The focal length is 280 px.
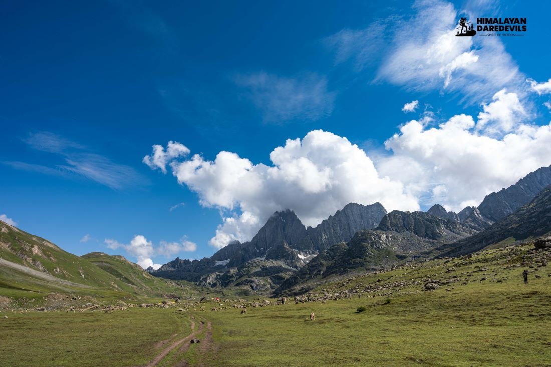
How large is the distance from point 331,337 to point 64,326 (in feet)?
215

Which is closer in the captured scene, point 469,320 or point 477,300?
point 469,320

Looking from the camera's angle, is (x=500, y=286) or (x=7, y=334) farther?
(x=500, y=286)

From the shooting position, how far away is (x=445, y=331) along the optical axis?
45.5m

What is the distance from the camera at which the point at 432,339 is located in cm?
4038

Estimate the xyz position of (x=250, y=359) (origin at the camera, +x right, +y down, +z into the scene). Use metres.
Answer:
(-3.08, 21.38, 34.19)

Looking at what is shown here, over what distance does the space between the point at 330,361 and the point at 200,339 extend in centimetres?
2894

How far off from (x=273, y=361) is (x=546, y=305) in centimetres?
5057

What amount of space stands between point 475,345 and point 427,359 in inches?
376

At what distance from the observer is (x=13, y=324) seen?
71.7 m

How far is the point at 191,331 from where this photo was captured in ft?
201

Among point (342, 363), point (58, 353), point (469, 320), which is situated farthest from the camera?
point (469, 320)

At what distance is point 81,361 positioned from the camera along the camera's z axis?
113 ft

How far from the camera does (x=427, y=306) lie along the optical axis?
68562 millimetres

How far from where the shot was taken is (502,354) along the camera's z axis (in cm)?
3020

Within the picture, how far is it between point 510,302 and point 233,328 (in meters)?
58.5

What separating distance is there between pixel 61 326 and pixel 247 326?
46.1 m

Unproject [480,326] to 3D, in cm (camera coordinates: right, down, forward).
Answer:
(3375, 2363, 4638)

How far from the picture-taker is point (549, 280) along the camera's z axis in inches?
2569

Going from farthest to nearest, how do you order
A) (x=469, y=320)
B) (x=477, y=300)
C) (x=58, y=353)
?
(x=477, y=300) > (x=469, y=320) > (x=58, y=353)

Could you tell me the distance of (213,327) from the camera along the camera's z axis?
69688mm

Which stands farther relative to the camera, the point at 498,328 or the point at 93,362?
the point at 498,328

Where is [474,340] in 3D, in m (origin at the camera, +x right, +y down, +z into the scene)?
(26.33, 20.80, 37.19)
